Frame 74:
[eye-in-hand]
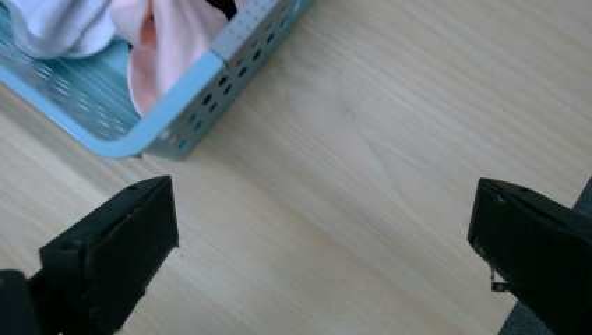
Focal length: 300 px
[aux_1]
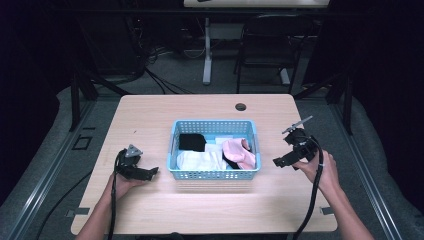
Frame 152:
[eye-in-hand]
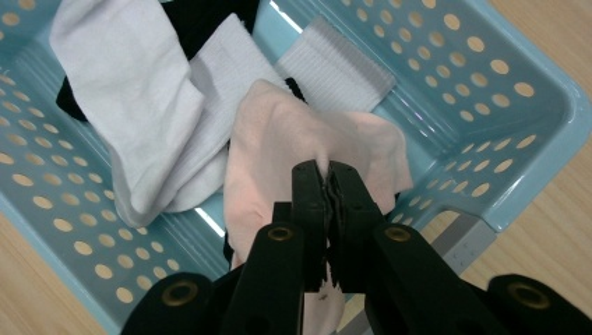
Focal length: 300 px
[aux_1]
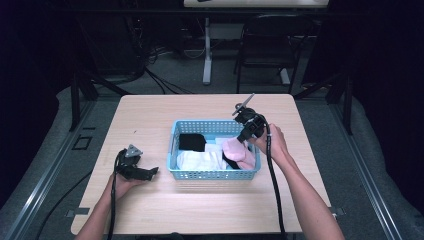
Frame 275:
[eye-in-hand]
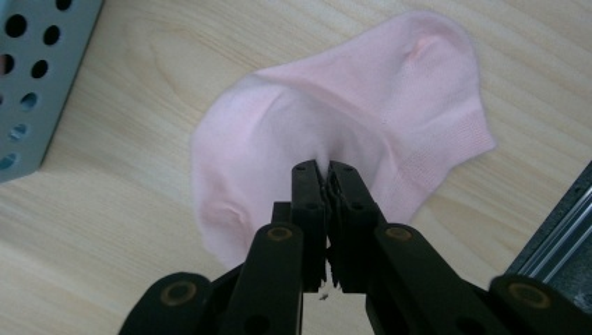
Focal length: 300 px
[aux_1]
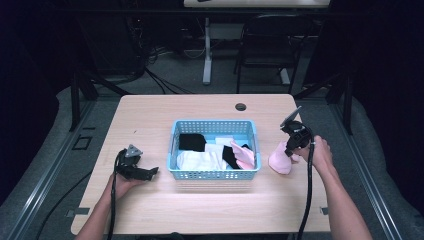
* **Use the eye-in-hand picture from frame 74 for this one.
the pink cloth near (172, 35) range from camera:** 14 centimeters
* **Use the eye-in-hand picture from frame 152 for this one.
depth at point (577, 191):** 20 centimeters
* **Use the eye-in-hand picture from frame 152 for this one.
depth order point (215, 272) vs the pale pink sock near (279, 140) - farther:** point (215, 272)
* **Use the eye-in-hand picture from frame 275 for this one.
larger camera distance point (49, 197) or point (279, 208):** point (49, 197)
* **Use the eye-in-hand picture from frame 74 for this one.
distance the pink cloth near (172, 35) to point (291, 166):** 11 centimeters
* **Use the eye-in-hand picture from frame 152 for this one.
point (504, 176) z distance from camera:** 13 centimeters
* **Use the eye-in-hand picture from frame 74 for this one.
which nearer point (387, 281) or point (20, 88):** point (20, 88)
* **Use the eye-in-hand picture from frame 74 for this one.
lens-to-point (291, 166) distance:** 21 centimeters
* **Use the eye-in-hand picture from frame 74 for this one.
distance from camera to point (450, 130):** 22 centimeters
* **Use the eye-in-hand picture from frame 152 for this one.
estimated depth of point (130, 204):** 18 centimeters
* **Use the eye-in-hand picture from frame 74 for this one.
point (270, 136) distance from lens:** 22 centimeters
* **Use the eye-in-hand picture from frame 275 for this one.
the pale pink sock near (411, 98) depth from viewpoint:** 14 centimeters
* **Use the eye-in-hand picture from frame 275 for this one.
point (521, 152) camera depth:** 15 centimeters
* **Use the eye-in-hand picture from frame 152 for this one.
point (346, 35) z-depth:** 20 centimeters
